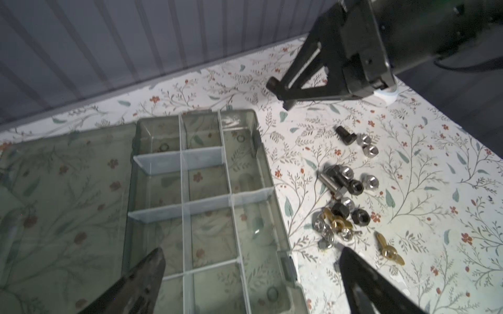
how far left or right do the fingers have to go to be in line with the stray dark screw at (x=346, y=135)
20.1 cm right

Is the stray dark screw at (x=346, y=135) still farther away than 20 cm along the line the tool tip is pointing?
yes

